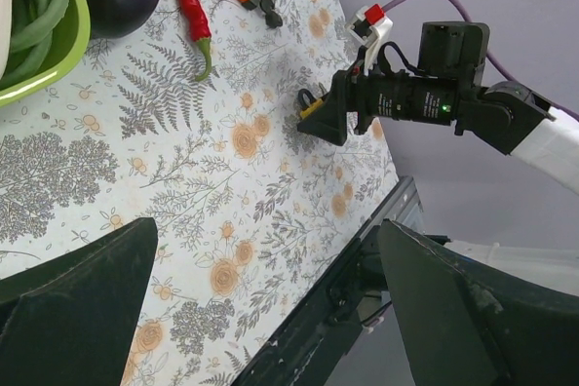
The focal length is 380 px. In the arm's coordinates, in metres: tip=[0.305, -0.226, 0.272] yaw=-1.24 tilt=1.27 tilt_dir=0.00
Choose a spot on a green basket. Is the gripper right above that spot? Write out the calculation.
Green basket: pixel (71, 34)
Going straight down, the gripper lands at: (48, 252)
Offset right in the image ≈ -0.032 m, ignoring height (the point only appears right of the landing spot because of the viewpoint)
Offset up in the image ≈ 0.151 m
Image right, in the arm's axes = (cos(yaw), sin(yaw)) = (cos(-1.24), sin(-1.24)) = (0.325, -0.946)
Image up, in the arm's axes = (-sin(yaw), cos(yaw)) = (0.946, 0.325)
Move = offset right × image right + offset up × image up = -0.032 × (0.325, -0.946) + 0.151 × (0.946, 0.325) = (0.132, 0.079) m
Target = tip + move = (0.305, -0.226) + (0.132, 0.079) = (0.437, -0.147) m
Distance to move = √(0.132² + 0.079²) = 0.154 m
Lined up (within 0.02 m)? 0.154 ≥ 0.02, so no
